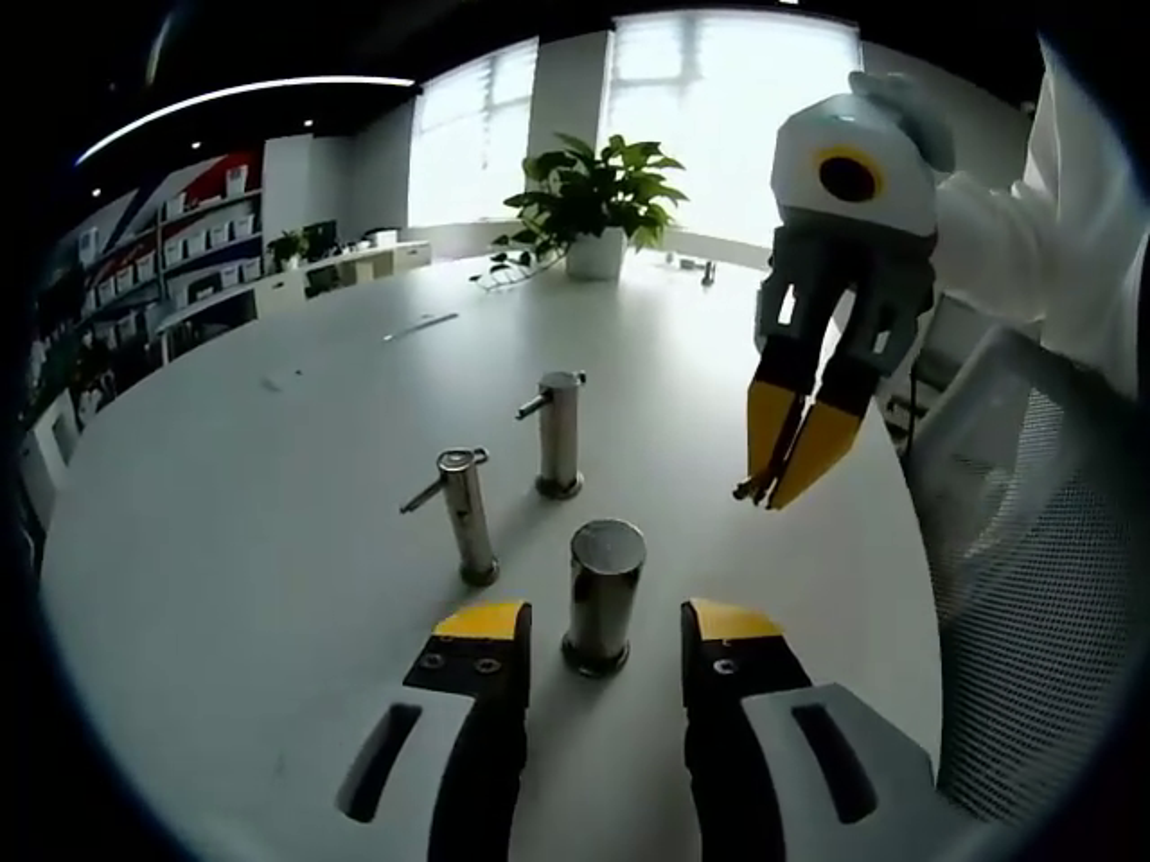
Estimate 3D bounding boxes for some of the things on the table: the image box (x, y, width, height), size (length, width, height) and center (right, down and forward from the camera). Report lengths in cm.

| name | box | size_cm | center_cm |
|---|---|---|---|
| metal cylinder | [562, 519, 85, 158] | [2.1, 1.9, 6.5] | [0.6, 5.9, 11.0] |
| metal cylinder | [401, 447, 97, 138] | [3.4, 1.3, 6.4] | [-4.6, 3.9, 14.1] |

